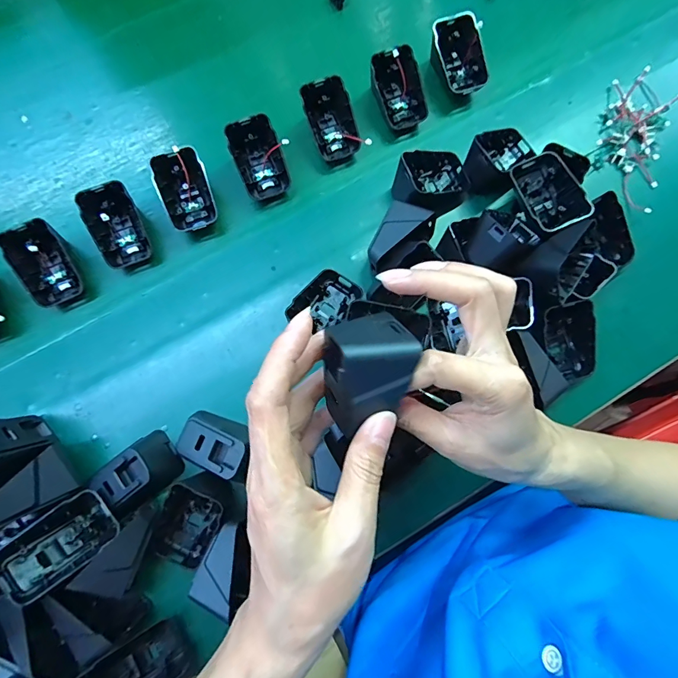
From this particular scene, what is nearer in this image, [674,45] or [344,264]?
[344,264]

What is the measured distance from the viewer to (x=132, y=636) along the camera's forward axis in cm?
30.3

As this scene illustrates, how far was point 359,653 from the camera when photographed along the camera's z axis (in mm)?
316

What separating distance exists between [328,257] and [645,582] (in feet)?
1.03

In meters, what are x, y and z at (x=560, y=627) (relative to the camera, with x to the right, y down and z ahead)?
(0.112, 0.145, 0.198)

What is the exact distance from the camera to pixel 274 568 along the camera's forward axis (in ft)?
0.57

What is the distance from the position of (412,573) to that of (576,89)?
505mm

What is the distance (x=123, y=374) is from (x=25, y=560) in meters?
0.15

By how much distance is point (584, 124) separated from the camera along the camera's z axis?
0.41 m

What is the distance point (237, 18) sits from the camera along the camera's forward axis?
1.854 ft

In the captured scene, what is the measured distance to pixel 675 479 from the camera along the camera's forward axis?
27.6cm

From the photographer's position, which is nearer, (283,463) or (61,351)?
(283,463)

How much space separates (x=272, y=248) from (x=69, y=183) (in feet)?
0.70

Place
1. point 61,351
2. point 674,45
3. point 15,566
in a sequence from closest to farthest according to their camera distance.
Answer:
point 15,566 → point 61,351 → point 674,45

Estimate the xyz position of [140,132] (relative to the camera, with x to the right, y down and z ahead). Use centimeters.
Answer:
(-20.2, -21.0, 40.1)

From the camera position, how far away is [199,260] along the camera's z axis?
0.37 metres

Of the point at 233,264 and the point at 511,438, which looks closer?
the point at 511,438

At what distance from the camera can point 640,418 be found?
67.5cm

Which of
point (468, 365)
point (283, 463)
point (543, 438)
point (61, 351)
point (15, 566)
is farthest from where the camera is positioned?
point (61, 351)

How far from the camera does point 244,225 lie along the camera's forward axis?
38.5cm

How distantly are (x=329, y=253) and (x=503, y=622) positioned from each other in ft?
0.99

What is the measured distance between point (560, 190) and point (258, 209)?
0.916ft

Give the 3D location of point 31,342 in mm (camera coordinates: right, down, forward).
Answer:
(-281, 3, 360)
